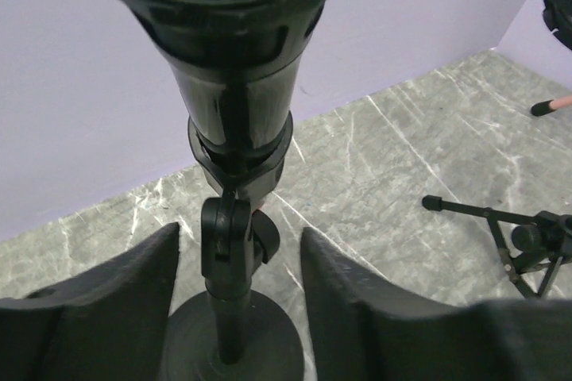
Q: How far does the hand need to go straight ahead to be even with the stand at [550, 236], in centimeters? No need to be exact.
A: Approximately 6 centimeters.
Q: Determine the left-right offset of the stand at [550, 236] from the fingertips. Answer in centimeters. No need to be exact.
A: Right by 24 centimeters.
